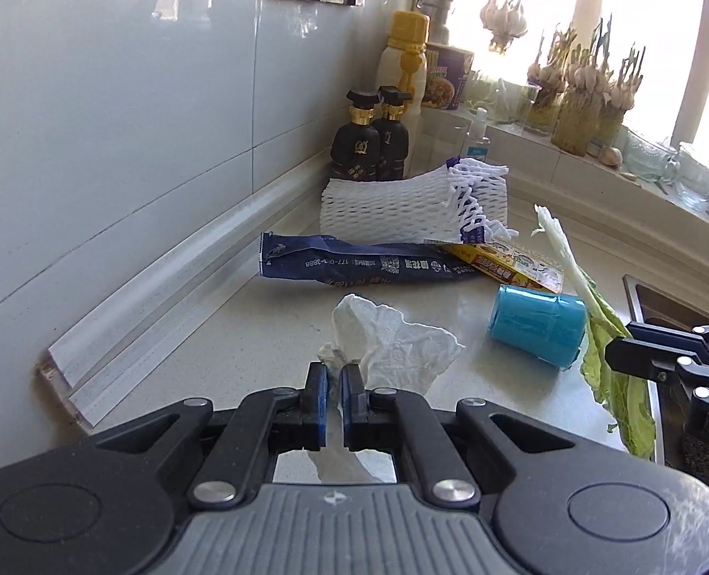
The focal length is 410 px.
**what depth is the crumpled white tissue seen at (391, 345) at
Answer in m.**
0.132 m.

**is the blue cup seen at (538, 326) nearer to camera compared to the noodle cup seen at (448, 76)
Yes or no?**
Yes.

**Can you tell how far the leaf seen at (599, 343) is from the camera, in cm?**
18.2 cm.

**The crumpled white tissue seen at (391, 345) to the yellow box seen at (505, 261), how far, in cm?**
28.3 cm.

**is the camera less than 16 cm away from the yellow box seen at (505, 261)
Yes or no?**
No.

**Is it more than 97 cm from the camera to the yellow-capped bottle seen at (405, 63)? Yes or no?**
No.

